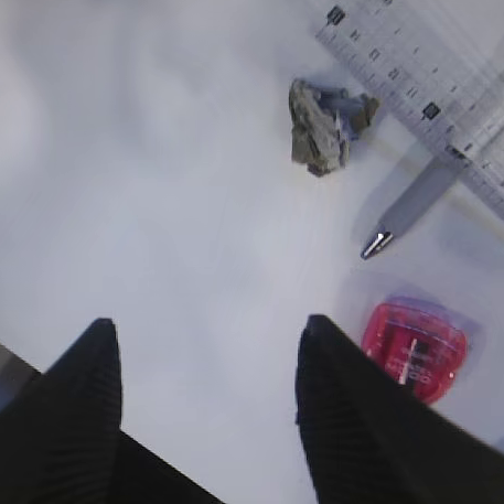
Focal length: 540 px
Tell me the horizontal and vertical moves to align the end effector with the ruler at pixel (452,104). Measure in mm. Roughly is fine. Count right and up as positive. [96, 27]
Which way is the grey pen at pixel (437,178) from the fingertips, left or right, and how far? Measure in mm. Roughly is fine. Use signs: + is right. 94
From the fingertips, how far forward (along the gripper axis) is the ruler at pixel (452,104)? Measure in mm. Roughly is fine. 104
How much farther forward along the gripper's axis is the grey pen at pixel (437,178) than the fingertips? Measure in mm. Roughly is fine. 100
